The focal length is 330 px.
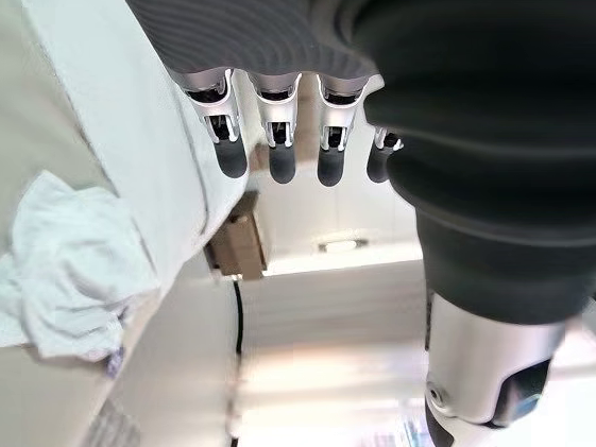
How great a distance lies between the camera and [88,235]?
1.279ft

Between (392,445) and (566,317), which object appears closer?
(566,317)

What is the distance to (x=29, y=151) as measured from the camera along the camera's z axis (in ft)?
1.243

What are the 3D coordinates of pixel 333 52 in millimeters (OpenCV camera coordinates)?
(8, -37, 75)

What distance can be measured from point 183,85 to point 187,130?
0.784m

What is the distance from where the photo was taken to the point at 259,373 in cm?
229.1

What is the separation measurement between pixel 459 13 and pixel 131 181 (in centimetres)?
59.6

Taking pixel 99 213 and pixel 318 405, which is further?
pixel 318 405

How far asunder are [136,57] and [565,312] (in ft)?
2.430

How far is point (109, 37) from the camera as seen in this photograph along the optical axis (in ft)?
1.838

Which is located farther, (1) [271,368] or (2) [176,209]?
(1) [271,368]

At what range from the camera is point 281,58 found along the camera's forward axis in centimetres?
7.9

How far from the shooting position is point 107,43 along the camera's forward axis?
0.551 meters

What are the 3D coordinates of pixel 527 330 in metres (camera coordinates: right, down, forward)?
(0.044, 0.021, 0.062)

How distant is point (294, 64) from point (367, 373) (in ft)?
8.036

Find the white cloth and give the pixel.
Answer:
[65,269]

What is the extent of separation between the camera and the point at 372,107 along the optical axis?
6.6 cm

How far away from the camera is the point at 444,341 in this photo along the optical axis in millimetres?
77
